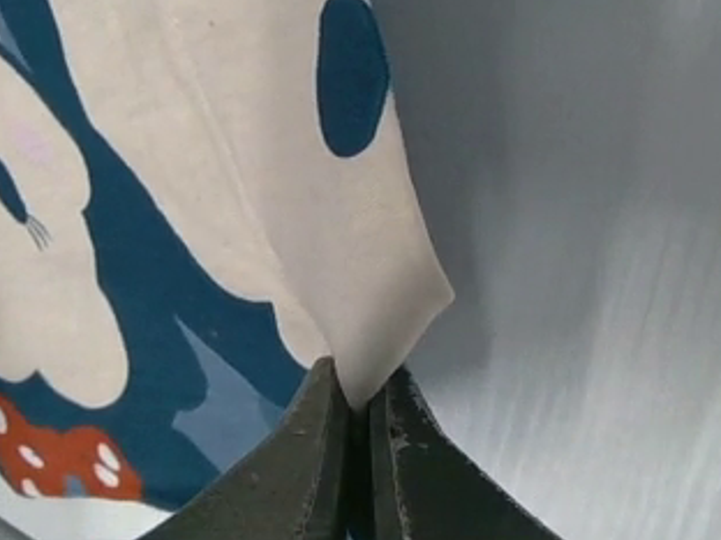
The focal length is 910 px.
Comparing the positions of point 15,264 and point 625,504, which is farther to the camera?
point 15,264

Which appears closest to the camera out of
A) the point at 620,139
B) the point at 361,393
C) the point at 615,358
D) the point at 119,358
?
the point at 361,393

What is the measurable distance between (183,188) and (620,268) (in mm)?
95

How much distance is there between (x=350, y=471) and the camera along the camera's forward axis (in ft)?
0.344

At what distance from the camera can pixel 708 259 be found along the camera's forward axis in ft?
0.495

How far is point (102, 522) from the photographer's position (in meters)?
0.321

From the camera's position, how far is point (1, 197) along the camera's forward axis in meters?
0.246

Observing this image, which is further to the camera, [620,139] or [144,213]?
[144,213]

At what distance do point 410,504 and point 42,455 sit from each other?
0.258 metres

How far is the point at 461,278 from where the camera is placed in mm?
178

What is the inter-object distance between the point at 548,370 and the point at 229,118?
0.262ft

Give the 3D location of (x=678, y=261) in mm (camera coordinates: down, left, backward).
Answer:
(-1, -55, -154)

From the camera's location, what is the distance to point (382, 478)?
0.096m

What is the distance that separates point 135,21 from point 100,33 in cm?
1.2

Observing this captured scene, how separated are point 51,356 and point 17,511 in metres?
0.122

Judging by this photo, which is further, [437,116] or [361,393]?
[437,116]

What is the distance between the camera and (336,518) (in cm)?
9.1

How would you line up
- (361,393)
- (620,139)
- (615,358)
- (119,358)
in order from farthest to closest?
(119,358)
(615,358)
(620,139)
(361,393)

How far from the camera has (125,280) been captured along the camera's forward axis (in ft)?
0.759

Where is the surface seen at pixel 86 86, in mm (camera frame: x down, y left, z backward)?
(-41, 61, -202)

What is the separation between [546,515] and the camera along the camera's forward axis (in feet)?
0.664

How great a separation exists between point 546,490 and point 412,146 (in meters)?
0.083

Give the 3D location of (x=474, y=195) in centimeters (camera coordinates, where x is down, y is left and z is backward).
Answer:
(-1.4, -2.1, -16.7)
